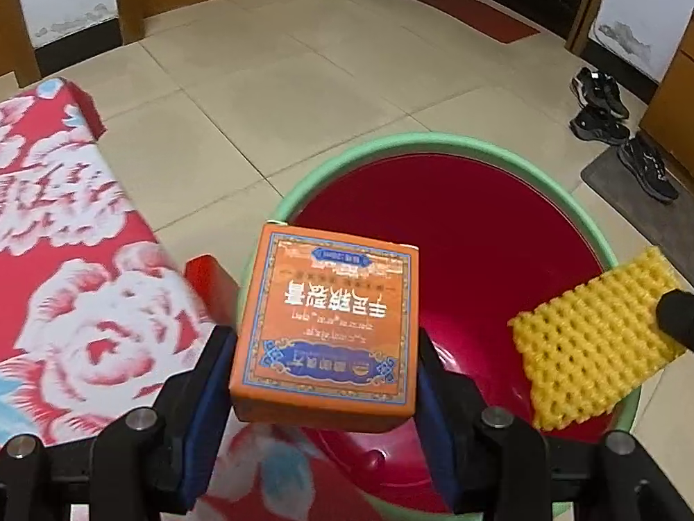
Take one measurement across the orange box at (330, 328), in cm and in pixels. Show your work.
Physical span ≈ 4.3 cm
Edges: (242, 320), (417, 336)
Span in the image = √((417 − 242)² + (336 − 320)²) = 176 px
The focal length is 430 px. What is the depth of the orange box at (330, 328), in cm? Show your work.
Depth = focal length × physical span ÷ span in the image = 430 × 4.3 ÷ 176 = 10.5 cm
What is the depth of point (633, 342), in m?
0.138
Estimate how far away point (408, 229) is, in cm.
33.2
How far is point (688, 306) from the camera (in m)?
0.122
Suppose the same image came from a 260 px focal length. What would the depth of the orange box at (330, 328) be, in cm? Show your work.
Depth = focal length × physical span ÷ span in the image = 260 × 4.3 ÷ 176 = 6.4 cm
